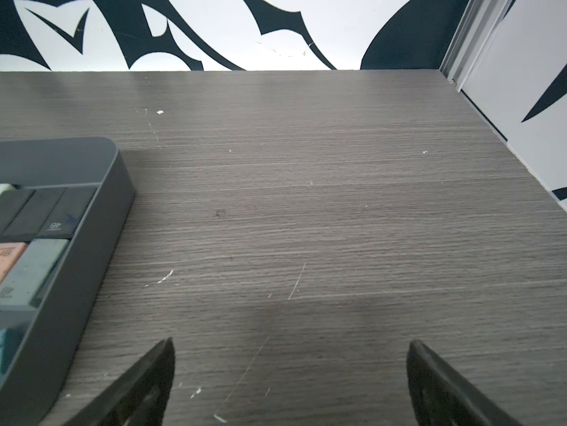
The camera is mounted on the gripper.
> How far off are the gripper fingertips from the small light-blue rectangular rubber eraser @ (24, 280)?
189 mm
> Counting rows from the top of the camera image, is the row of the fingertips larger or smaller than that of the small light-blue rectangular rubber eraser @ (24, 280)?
larger
